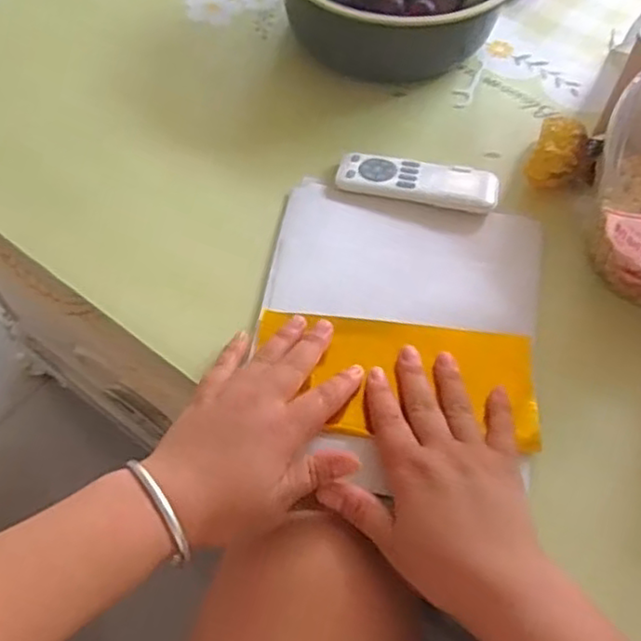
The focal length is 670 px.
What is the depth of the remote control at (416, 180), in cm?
53.7
